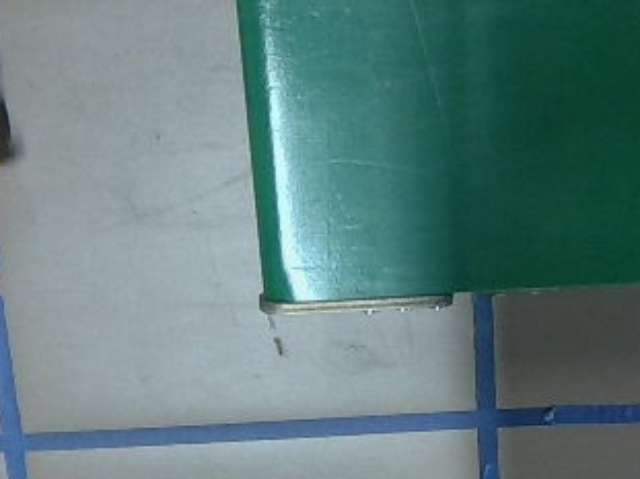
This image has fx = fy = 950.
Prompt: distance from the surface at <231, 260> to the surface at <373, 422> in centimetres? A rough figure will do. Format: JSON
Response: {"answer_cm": 11}

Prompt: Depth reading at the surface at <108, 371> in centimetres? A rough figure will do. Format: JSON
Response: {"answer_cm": 50}

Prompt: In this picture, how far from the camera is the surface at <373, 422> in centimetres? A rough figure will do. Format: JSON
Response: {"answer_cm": 49}

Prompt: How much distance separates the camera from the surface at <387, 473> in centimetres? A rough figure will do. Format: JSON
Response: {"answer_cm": 50}

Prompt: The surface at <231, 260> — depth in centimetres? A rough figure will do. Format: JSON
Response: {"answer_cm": 48}

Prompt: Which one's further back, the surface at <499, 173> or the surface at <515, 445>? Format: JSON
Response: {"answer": "surface at <515, 445>"}

